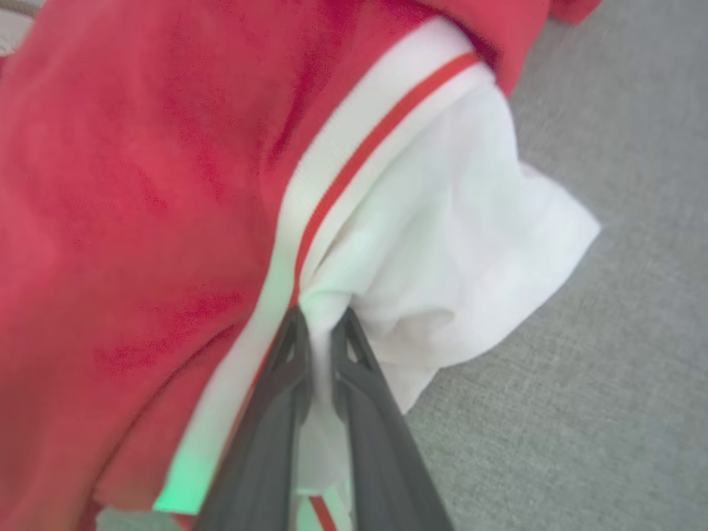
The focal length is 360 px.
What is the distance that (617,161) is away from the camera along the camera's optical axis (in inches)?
5.56

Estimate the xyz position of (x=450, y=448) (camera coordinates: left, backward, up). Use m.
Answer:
(-0.032, -0.123, -0.060)

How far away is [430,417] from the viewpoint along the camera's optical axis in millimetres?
124

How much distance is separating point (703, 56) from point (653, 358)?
5.23 inches

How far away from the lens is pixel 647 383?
5.13 inches

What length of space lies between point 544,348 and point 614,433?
0.121 feet

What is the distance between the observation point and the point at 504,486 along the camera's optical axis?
123 mm

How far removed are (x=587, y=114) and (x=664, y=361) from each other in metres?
0.095

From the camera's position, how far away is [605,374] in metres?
0.130

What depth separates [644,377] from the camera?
0.131 metres

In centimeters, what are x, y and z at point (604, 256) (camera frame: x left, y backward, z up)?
(-9.0, -13.5, 0.3)

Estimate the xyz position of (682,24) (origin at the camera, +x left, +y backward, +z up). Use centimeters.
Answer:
(-14.5, -15.6, 10.6)

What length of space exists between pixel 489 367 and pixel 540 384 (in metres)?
0.018

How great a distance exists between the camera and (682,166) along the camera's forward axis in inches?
5.66

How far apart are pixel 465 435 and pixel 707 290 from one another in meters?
0.105

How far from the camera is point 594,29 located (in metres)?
0.151

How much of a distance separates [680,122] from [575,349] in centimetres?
10.4

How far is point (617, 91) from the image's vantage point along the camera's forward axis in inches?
5.76
